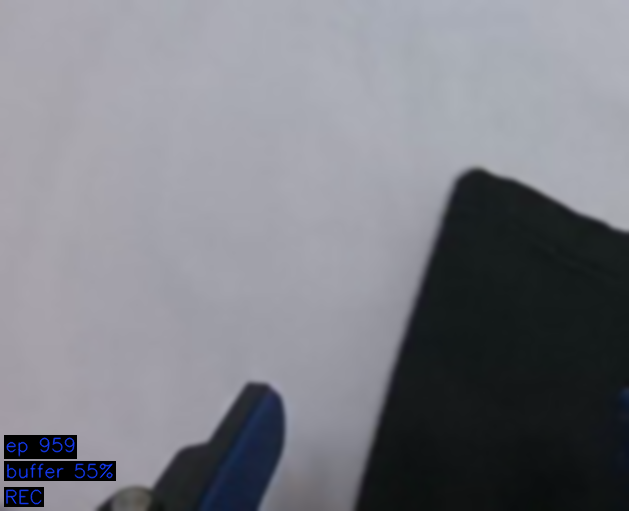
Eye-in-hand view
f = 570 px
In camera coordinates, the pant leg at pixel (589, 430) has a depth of 163 millimetres.
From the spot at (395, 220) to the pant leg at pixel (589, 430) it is 107 millimetres.
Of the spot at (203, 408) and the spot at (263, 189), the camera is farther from the spot at (263, 189).
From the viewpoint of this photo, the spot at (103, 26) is 320 millimetres away.
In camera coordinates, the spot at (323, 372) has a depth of 200 millimetres.
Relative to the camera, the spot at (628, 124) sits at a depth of 214 millimetres.
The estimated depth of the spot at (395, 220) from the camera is 220 millimetres.
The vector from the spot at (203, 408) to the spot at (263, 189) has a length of 93 millimetres.
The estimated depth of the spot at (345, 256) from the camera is 218 millimetres.
